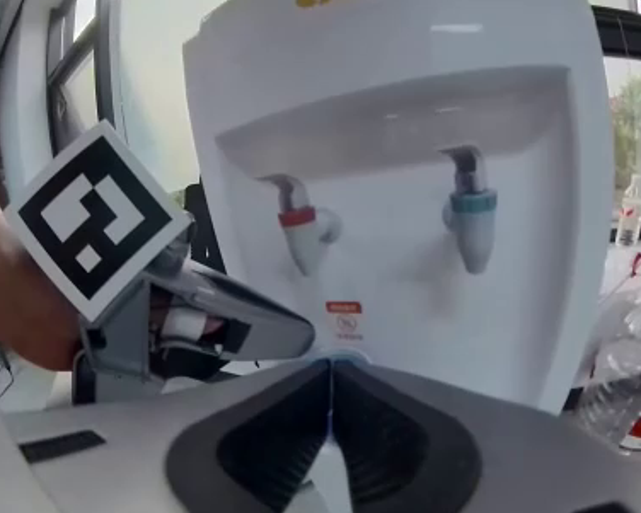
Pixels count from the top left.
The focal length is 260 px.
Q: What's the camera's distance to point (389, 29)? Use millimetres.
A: 107 millimetres
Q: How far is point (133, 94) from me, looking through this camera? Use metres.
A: 1.000 metres
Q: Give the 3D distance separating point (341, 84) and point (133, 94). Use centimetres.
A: 147.7 centimetres
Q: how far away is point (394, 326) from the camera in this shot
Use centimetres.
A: 20.4 centimetres
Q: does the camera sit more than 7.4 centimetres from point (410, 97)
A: Yes
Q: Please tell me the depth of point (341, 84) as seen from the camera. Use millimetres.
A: 131 millimetres
